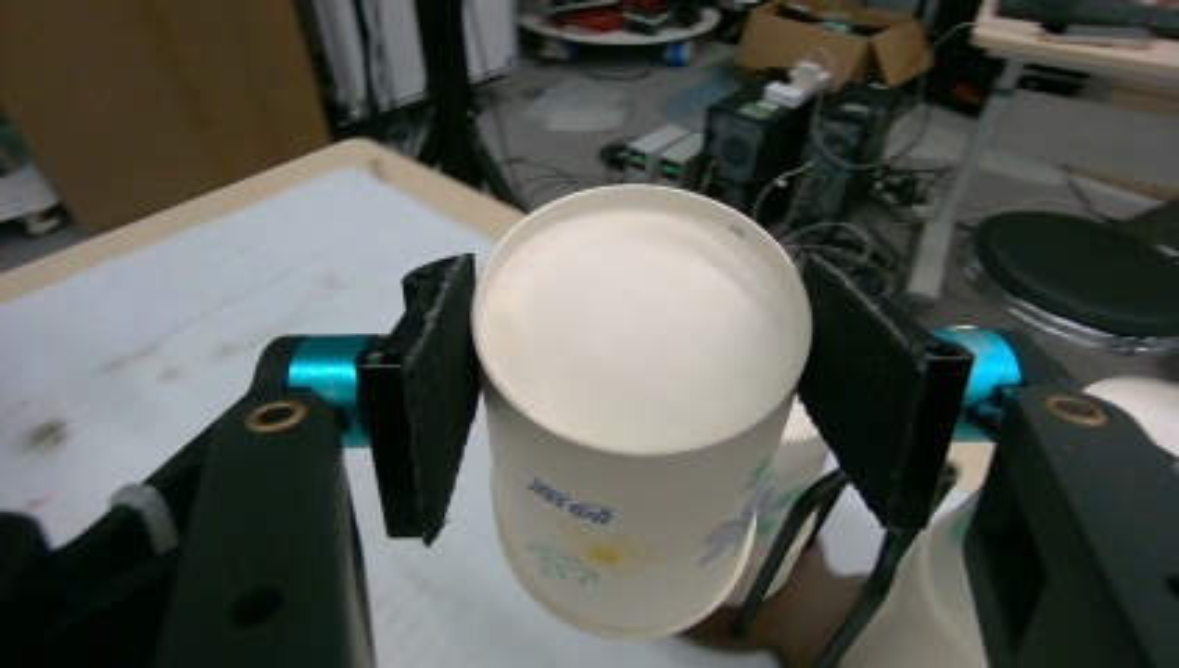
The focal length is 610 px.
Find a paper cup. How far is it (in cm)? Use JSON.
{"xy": [632, 432], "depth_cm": 8.6}
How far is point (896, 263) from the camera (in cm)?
169.9
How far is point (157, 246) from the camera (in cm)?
54.3
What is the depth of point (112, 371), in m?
0.43
